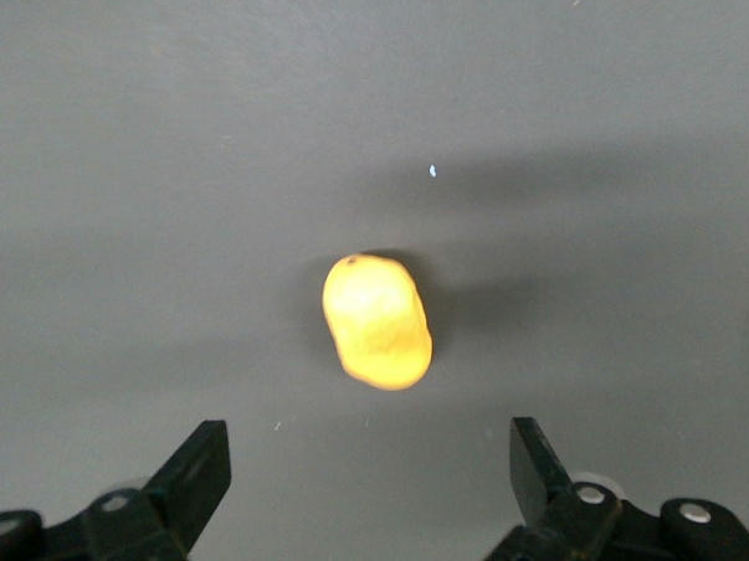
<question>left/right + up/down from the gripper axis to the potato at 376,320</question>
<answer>4 mm to the left; 23 mm up</answer>
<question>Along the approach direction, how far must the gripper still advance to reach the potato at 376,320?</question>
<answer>109 mm</answer>
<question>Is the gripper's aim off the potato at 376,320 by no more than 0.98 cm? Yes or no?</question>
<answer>no</answer>
